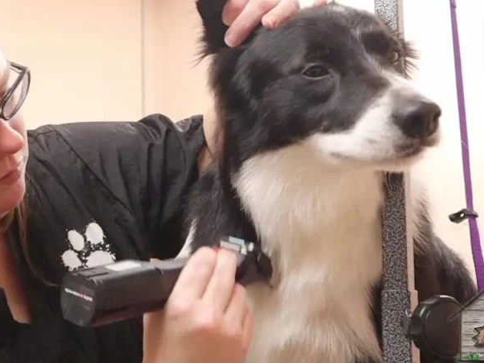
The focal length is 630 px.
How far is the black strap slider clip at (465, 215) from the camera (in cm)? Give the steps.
Endpoints: (449, 220), (475, 211)
Real size ≈ 3.7 cm
Size in the image = √((475 − 449)² + (220 − 211)²) = 28 px
Depth = focal length × real size ÷ size in the image = 630 × 3.7 ÷ 28 = 83.2 cm
